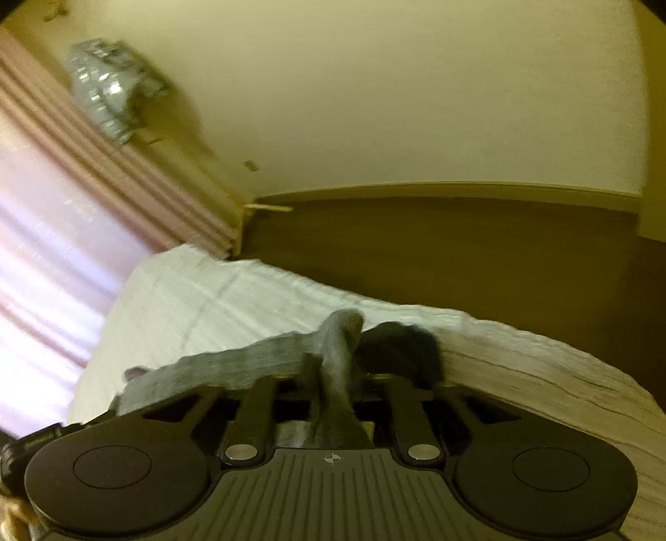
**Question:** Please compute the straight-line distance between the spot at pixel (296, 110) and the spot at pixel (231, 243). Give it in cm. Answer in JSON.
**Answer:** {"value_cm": 112.1}

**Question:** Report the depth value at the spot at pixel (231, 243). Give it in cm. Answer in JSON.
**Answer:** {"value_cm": 206.5}

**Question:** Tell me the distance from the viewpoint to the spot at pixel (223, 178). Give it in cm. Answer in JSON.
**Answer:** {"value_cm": 197.1}

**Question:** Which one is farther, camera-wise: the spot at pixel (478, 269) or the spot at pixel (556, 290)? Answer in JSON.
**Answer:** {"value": "spot at pixel (478, 269)"}

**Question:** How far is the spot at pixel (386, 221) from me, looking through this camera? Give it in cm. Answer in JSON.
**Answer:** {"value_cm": 144.3}

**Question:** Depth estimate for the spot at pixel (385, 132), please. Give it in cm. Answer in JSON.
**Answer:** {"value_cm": 109.9}

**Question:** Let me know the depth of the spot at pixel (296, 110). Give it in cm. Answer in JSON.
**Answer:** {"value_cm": 119.1}

